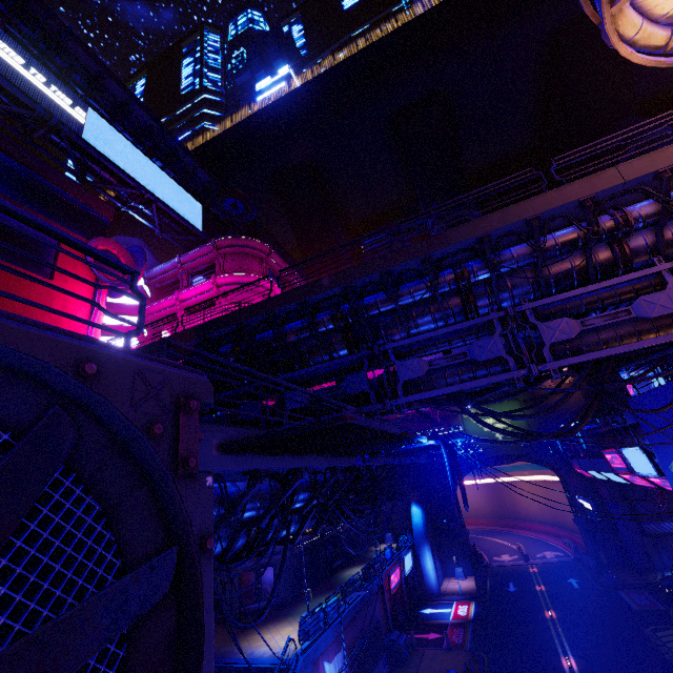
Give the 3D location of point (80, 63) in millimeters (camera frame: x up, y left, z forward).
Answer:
(22643, 21247, 27922)

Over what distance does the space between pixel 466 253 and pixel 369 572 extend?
2603 cm

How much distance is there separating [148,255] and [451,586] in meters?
50.3

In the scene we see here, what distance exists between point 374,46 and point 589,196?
65.1 meters

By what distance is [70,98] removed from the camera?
27000 millimetres

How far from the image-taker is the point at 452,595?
33.3 metres

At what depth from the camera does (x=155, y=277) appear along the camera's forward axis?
38094 mm

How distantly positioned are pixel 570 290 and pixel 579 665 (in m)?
23.4

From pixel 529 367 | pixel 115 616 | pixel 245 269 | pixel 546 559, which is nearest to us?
pixel 115 616

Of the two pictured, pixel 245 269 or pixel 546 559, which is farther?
pixel 546 559

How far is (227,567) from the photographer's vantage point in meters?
6.81

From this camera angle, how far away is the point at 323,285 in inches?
518

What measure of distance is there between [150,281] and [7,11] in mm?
22002

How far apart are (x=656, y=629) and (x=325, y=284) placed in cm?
3186

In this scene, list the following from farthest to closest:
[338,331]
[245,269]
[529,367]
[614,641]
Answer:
[245,269]
[614,641]
[338,331]
[529,367]

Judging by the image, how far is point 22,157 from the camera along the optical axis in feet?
79.2

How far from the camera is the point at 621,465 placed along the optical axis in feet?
71.8

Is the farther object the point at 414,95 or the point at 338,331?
the point at 414,95

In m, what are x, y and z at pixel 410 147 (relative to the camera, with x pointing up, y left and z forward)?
(33.01, -12.96, 58.84)

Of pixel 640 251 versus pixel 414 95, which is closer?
pixel 640 251

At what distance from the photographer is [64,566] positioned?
89.3 inches

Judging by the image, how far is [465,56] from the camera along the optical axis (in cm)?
5181

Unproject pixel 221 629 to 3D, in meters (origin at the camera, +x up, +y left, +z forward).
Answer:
(-18.89, 7.43, 21.70)
